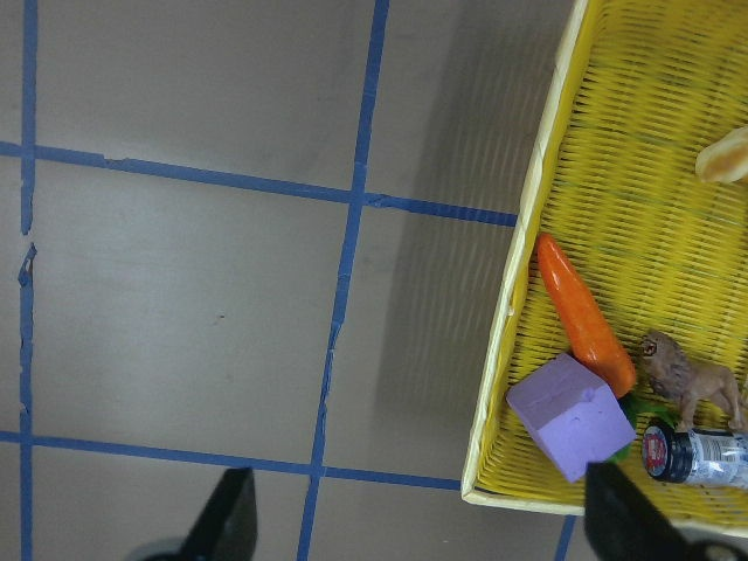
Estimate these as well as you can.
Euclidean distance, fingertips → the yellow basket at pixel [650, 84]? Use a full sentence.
The distance from the fingertips to the yellow basket at pixel [650, 84] is 36.6 cm.
